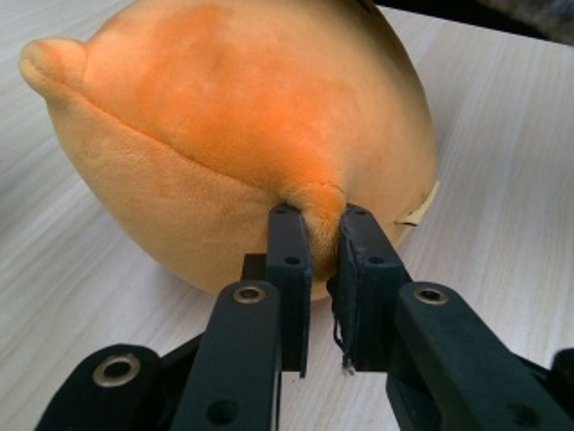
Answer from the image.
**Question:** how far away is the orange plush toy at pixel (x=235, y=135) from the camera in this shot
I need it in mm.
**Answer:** The orange plush toy at pixel (x=235, y=135) sits about 89 millimetres away.

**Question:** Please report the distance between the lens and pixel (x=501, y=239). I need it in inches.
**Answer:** Pixel (x=501, y=239) sits about 7.7 inches away.

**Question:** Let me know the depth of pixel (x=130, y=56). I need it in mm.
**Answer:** Somewhere near 94 millimetres.

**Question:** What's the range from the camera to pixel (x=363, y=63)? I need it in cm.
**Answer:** Estimated at 10.5 centimetres.

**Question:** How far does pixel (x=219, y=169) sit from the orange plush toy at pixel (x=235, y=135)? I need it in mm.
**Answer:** I get 9 millimetres.

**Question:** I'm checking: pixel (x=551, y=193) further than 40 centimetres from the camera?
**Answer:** Nope

